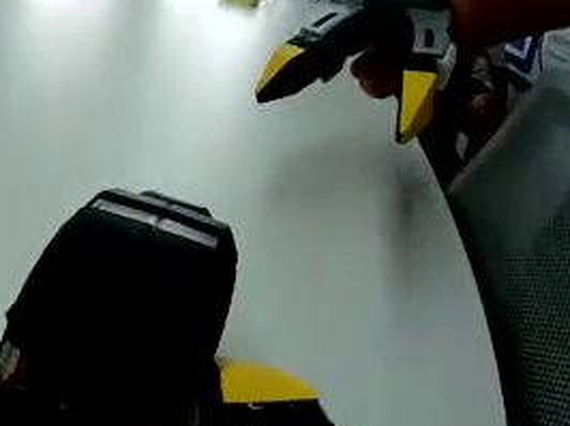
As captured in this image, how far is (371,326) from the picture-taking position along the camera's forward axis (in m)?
0.225

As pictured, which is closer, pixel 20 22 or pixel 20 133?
pixel 20 133

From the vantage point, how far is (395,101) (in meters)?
0.627

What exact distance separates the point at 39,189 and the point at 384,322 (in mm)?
200

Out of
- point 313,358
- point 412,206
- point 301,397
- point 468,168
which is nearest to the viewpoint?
point 301,397

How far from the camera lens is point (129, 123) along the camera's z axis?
0.318 m

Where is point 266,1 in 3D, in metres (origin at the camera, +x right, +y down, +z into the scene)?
(-0.021, -0.609, 1.224)

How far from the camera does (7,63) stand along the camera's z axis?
0.348 meters

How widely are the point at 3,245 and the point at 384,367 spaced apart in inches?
7.44

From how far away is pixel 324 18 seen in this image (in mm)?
299

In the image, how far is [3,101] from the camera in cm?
28.5

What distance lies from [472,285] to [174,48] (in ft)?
1.443

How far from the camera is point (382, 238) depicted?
300 millimetres

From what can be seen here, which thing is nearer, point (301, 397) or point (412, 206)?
point (301, 397)

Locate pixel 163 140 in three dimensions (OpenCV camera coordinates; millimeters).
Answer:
(-87, -52, 313)

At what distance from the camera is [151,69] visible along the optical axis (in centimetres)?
43.4

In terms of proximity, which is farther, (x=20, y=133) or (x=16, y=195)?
(x=20, y=133)

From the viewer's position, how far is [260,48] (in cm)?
65.5

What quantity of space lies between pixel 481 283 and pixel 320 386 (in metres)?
0.199

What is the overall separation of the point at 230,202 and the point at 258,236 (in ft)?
0.108

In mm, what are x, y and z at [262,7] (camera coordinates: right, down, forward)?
(-32, -523, 1086)

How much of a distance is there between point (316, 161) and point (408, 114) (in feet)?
0.423

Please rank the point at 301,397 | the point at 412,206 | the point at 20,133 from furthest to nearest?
1. the point at 412,206
2. the point at 20,133
3. the point at 301,397
